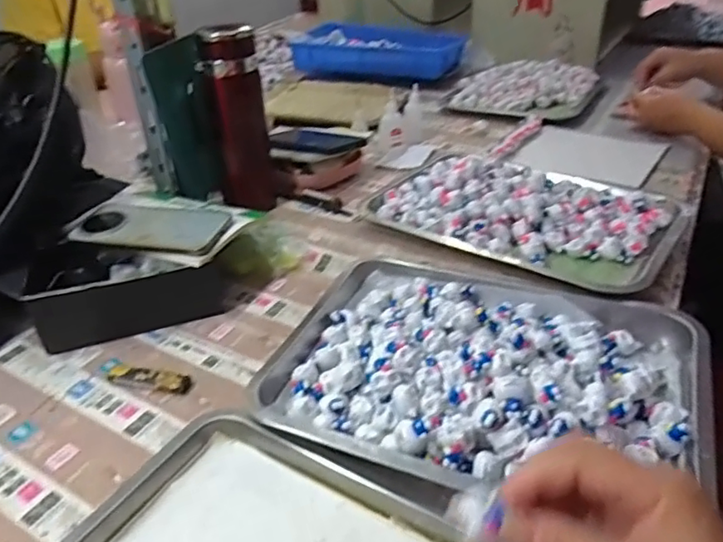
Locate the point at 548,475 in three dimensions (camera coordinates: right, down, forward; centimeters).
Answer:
(8.9, 9.8, 27.9)

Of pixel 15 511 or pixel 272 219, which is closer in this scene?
pixel 15 511

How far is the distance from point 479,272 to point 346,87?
0.706m

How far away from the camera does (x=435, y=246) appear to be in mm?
678

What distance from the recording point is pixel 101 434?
0.500 m

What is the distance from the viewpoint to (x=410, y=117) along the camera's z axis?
0.976 meters

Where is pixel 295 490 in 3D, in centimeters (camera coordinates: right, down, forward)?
(-5.0, 16.5, 43.8)

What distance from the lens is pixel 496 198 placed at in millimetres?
695

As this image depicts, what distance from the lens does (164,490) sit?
0.443 metres

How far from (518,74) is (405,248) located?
2.157ft

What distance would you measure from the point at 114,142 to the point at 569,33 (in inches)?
35.98

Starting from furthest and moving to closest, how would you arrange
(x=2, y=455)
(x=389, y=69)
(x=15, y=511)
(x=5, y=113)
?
(x=389, y=69), (x=5, y=113), (x=2, y=455), (x=15, y=511)

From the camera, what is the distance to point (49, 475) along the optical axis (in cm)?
46.6

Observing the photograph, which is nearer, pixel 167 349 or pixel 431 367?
pixel 431 367

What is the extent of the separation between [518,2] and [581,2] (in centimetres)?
13.8

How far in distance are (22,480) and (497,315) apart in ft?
1.430

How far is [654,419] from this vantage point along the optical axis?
17.63 inches

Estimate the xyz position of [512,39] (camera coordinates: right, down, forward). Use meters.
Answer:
(0.335, -0.514, 1.293)

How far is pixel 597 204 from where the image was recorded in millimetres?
706

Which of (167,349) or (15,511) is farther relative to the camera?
(167,349)

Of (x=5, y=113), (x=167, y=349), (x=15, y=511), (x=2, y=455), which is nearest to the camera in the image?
(x=15, y=511)

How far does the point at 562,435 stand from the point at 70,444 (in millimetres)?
398

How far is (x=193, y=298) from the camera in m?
0.628
